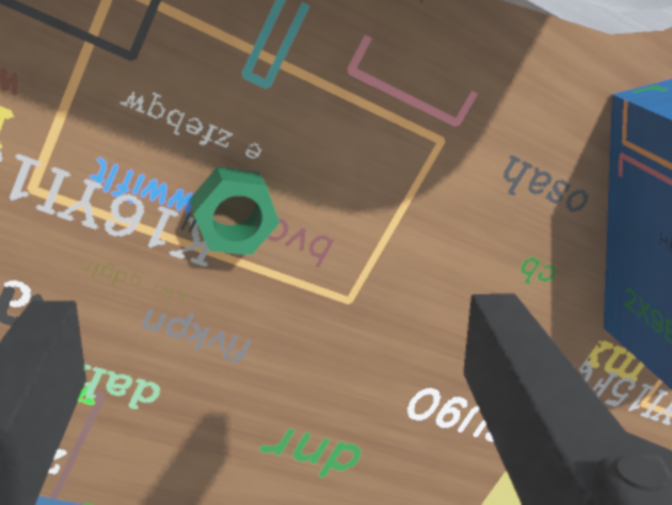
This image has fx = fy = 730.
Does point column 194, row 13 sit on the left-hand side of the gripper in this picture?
Yep.
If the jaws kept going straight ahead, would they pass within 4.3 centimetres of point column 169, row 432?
Nope.
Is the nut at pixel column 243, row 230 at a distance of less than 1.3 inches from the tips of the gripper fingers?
Nope.
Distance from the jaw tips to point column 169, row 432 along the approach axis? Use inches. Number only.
3.1
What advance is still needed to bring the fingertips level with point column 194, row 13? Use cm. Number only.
7.4
